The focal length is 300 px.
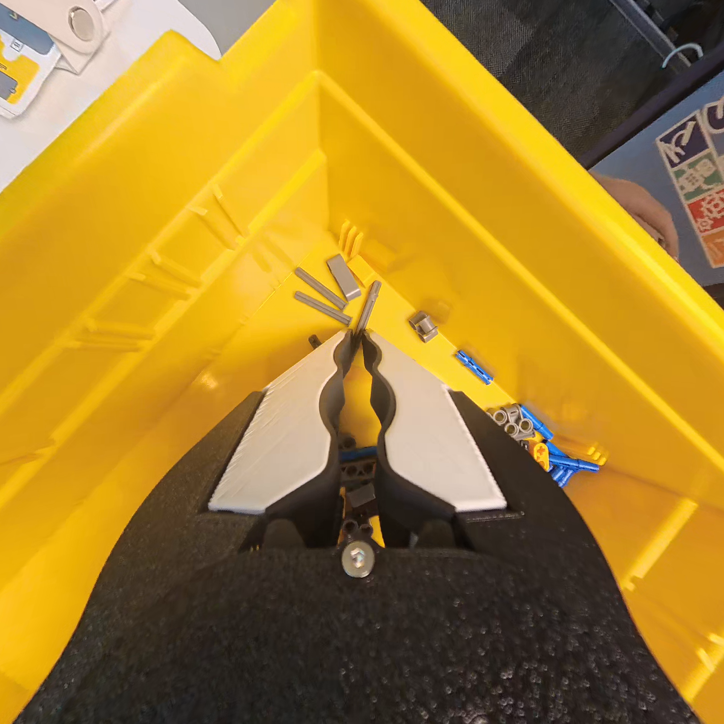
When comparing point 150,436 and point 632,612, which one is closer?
point 632,612

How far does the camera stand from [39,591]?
0.142 metres

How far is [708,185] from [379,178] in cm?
10.3

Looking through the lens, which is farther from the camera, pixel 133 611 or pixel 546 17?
pixel 546 17

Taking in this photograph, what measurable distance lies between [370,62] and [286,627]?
108mm

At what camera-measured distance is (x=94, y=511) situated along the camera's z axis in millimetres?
145

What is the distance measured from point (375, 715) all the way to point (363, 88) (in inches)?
4.58

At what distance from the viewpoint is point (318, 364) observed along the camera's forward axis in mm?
107

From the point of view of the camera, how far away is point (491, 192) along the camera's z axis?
7.3 centimetres

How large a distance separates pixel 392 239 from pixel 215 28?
0.147 meters

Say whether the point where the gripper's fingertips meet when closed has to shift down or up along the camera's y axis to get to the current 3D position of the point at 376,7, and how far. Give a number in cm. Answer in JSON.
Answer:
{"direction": "up", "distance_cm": 5.3}

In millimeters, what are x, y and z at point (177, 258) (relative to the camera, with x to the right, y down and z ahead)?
(-52, -29, 86)

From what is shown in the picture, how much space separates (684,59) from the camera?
2.976 feet

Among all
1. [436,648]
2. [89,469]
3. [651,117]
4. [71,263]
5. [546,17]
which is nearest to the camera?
[436,648]

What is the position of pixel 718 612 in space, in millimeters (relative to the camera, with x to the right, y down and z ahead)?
(113, 79, 96)

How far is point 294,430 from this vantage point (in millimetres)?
82

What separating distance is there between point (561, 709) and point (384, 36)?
0.113 meters

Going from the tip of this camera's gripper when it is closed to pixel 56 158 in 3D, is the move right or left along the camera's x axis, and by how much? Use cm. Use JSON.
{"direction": "left", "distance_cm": 5.2}

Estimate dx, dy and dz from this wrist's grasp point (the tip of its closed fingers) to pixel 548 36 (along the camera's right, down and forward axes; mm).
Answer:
(539, -927, 727)

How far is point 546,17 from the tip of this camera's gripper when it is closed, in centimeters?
133.2

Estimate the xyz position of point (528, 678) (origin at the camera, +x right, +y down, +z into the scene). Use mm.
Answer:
(22, 41, 40)

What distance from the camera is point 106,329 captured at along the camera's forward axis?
0.083m

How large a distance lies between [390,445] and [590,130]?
4.163ft

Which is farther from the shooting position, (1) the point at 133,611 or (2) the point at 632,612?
(2) the point at 632,612

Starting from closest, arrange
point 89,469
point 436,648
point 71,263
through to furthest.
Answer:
point 436,648, point 71,263, point 89,469

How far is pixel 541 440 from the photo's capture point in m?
0.166

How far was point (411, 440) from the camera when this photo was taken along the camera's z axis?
0.079 meters
